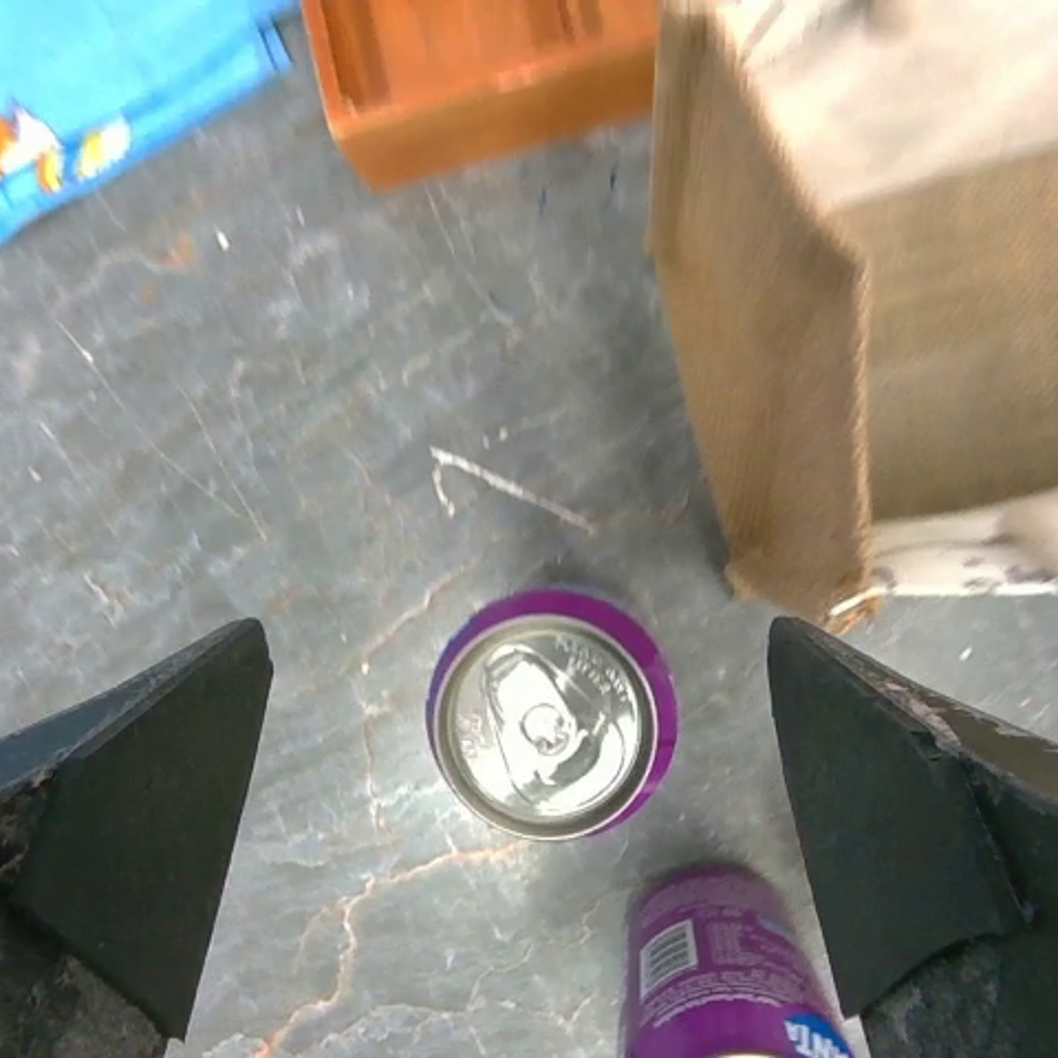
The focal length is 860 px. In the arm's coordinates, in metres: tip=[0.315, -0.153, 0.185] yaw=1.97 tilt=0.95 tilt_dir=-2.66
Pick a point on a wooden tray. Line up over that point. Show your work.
Wooden tray: at (457, 104)
Where the gripper would land: (545, 623)
Gap right in the picture: about -0.035 m
Gap up in the picture: about 0.170 m
Picture right, in the arm's axes = (cos(yaw), sin(yaw)) = (cos(1.97), sin(1.97)) = (-0.389, 0.921)
Picture up, in the arm's axes = (-sin(yaw), cos(yaw)) = (-0.921, -0.389)
Move = gap right * picture right + gap up * picture up = -0.035 * (-0.389, 0.921) + 0.170 * (-0.921, -0.389) = (-0.143, -0.098) m
New position = tip + move = (0.315, -0.153) + (-0.143, -0.098) = (0.172, -0.251) m
Length of the move = sqrt((-0.143)^2 + (-0.098)^2) = 0.173 m
Lined up to begin with (within 0.02 m)? 0.173 >= 0.02, so no
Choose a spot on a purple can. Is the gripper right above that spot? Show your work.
Purple can: at (549, 706)
Where the gripper would land: (545, 623)
Gap right in the picture: about 0.000 m
Gap up in the picture: about -0.020 m
Picture right, in the arm's axes = (cos(yaw), sin(yaw)) = (cos(1.97), sin(1.97)) = (-0.389, 0.921)
Picture up, in the arm's axes = (-sin(yaw), cos(yaw)) = (-0.921, -0.389)
Move = gap right * picture right + gap up * picture up = 0.000 * (-0.389, 0.921) + (-0.020) * (-0.921, -0.389) = (0.018, 0.008) m
New position = tip + move = (0.315, -0.153) + (0.018, 0.008) = (0.333, -0.145) m
Length of the move = sqrt(0.018^2 + 0.008^2) = 0.01970 m
Lined up (within 0.02 m)? 0.01970 < 0.02, so yes
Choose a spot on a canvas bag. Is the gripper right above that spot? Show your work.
Canvas bag: at (937, 236)
Where the gripper would land: (545, 623)
Gap right in the picture: about 0.131 m
Gap up in the picture: about 0.131 m
Picture right, in the arm's axes = (cos(yaw), sin(yaw)) = (cos(1.97), sin(1.97)) = (-0.389, 0.921)
Picture up, in the arm's axes = (-sin(yaw), cos(yaw)) = (-0.921, -0.389)
Move = gap right * picture right + gap up * picture up = 0.131 * (-0.389, 0.921) + 0.131 * (-0.921, -0.389) = (-0.172, 0.070) m
New position = tip + move = (0.315, -0.153) + (-0.172, 0.070) = (0.143, -0.083) m
Length of the move = sqrt((-0.172)^2 + 0.070^2) = 0.186 m
Lined up (within 0.02 m)? 0.186 >= 0.02, so no
